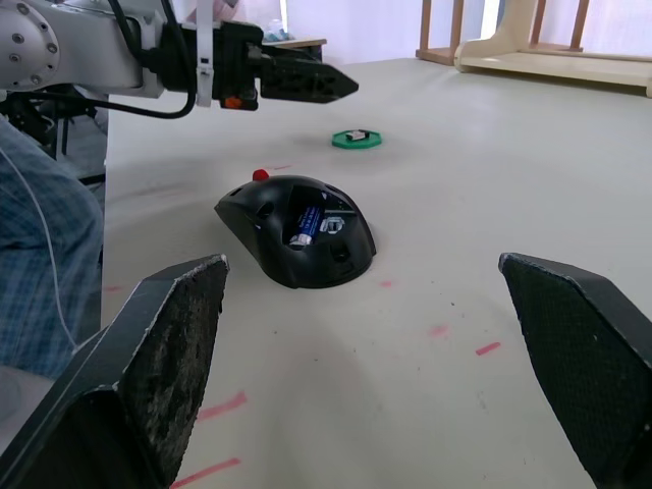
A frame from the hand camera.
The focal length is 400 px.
Question: What's the range from the camera to the battery @ (x=307, y=221) in inches?
Answer: 7.9 inches

Question: Please report the distance between the lens and pixel (x=452, y=440). Measure in inches.
Answer: 4.5 inches

Question: Depth of pixel (x=521, y=444) from the viewer in inches?
Answer: 4.4 inches

Question: Give the 3D distance separating pixel (x=392, y=267) and the battery @ (x=307, y=221). Measure in inches.
Answer: 1.9 inches

Question: How far does the camera sit from pixel (x=94, y=204) in inches?
Answer: 32.8 inches

Question: Which one's nearer, pixel (x=70, y=219) or pixel (x=357, y=380)?
Answer: pixel (x=357, y=380)

Question: If I'm looking through this camera, how far away is pixel (x=420, y=255) in inches?
Answer: 8.1 inches

Question: Less than 12 inches between the lens and pixel (x=392, y=267)? Return a boolean.
Answer: true

